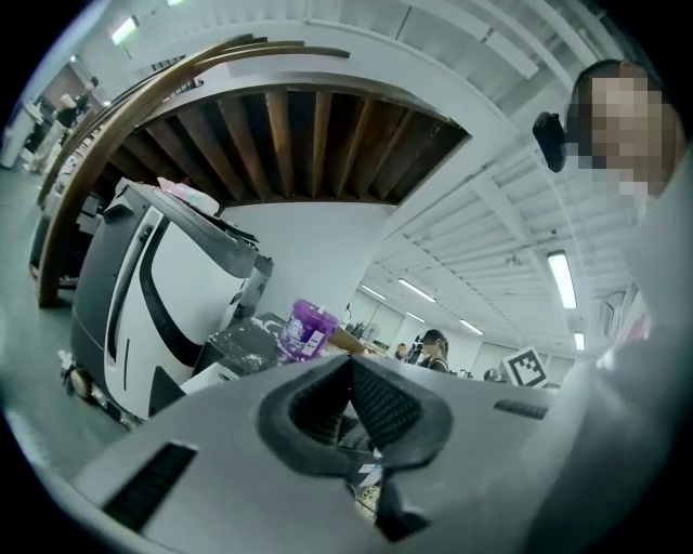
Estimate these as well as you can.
point 325,380 or point 323,159 in front	Point 325,380
farthest of point 476,294 and point 288,239	Point 476,294
camera proximity point 440,291 vs point 331,290	Point 331,290
depth at point 206,272	42 cm
point 440,291 to point 288,239 dist	380 cm
distance point 323,159 to point 331,290	127 cm
